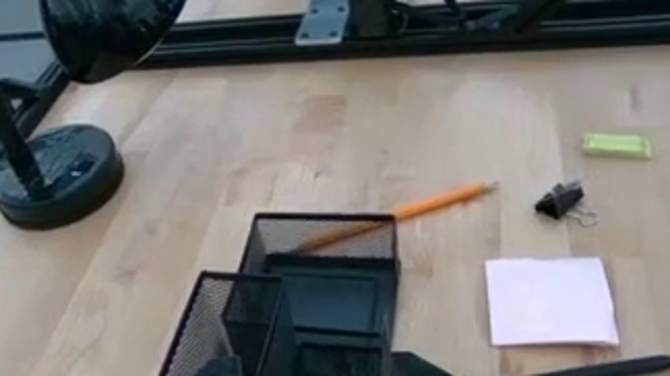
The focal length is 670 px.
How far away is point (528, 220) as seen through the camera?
52.9cm

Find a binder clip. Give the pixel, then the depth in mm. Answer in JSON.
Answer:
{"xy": [561, 201], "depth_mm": 526}

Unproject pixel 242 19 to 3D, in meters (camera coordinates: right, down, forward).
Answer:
(-0.112, -0.198, 0.809)

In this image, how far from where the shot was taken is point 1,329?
496mm

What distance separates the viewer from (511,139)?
0.603 meters

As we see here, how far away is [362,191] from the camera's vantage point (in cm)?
57.7

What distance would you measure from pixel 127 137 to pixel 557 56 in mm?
431

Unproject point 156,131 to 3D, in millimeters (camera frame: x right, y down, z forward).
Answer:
(-186, -59, 686)

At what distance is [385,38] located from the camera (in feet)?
2.398

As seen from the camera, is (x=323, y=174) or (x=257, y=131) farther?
(x=257, y=131)

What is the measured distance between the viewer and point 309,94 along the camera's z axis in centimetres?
69.9

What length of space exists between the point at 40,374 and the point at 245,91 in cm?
37.2

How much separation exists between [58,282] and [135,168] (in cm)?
15.0

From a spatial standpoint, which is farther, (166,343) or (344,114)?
(344,114)

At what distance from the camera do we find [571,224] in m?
0.520

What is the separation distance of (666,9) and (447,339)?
17.63 inches

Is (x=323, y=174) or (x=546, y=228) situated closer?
(x=546, y=228)

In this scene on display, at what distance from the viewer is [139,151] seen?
2.164 feet
